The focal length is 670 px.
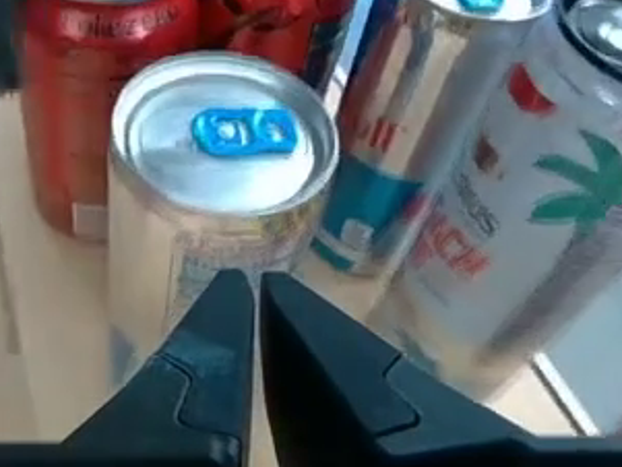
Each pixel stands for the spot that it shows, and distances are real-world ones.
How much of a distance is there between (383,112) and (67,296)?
0.143 metres

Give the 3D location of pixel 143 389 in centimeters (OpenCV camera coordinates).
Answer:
(-1.7, 1.6, 6.7)

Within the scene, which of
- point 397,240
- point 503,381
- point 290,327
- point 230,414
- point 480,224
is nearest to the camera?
point 230,414

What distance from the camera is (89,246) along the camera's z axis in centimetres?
27.9

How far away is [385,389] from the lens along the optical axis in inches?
2.77

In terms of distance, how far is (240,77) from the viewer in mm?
161

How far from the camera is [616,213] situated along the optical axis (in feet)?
0.584

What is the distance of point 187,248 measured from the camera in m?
0.143

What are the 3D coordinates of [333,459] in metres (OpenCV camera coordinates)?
(0.002, 0.023, 0.071)

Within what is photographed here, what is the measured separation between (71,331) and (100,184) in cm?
5.9

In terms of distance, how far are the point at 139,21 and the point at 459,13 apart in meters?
0.096

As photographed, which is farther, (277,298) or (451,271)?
(451,271)

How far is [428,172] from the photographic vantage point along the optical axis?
0.251 metres

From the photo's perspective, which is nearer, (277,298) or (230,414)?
(230,414)

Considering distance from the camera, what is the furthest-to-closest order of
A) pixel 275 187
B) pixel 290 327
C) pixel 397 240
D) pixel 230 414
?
pixel 397 240, pixel 275 187, pixel 290 327, pixel 230 414

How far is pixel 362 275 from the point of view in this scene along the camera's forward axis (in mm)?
300

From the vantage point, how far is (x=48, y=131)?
22.7 centimetres

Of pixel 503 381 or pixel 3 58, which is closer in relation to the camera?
pixel 3 58

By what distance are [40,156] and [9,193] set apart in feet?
0.187

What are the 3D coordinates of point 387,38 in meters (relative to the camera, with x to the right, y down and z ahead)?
(0.024, -0.063, 0.219)

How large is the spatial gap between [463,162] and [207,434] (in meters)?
0.159

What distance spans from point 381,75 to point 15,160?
17.7 centimetres

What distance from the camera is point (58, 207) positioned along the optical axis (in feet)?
0.851
